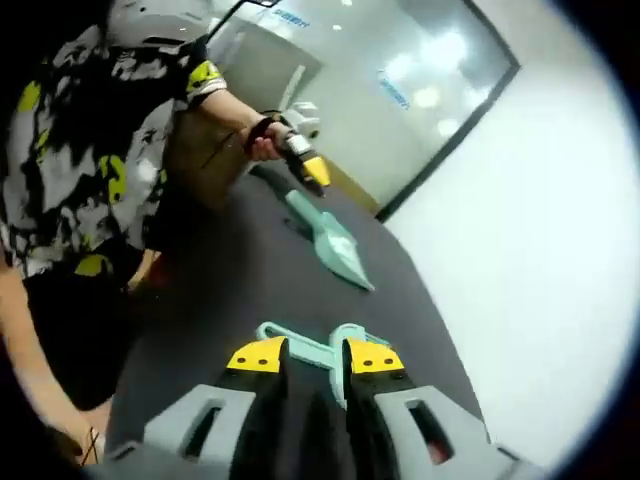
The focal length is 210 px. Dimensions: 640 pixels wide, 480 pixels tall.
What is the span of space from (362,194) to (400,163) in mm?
278

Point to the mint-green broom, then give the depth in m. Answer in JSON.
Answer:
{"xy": [315, 347], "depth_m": 0.177}

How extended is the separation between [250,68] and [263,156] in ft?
2.645

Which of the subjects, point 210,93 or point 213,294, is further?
point 210,93

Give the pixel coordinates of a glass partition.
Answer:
(400, 70)

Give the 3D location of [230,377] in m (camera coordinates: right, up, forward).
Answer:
(-0.033, -0.051, 0.061)

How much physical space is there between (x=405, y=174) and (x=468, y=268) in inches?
26.01

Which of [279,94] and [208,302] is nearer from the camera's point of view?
[208,302]

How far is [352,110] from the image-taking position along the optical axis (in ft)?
2.872

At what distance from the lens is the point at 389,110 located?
2.825 feet

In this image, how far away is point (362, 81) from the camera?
2.563ft

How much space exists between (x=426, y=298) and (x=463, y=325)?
159 mm

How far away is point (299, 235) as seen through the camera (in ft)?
1.105

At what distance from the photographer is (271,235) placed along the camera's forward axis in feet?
0.931

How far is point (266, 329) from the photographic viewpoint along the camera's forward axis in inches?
6.39

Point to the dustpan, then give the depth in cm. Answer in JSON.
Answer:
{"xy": [334, 245], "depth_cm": 34.3}

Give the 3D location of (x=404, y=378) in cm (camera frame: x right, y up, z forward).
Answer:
(3.2, -5.1, 6.1)

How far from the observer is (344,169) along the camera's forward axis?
41.75 inches

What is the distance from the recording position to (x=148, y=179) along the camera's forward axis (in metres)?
0.299
